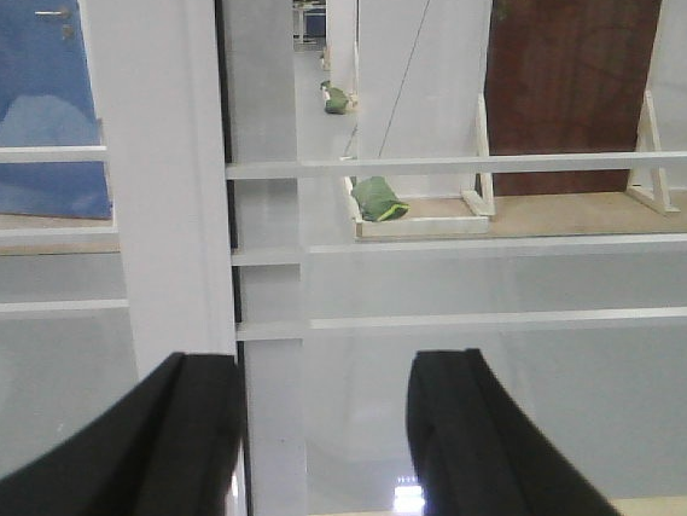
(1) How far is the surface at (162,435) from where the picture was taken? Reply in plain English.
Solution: It's roughly 9.1 cm from the lens.
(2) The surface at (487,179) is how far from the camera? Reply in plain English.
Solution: That's 47.1 cm.
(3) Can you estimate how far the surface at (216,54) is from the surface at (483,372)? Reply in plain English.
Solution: I get 34.9 cm.
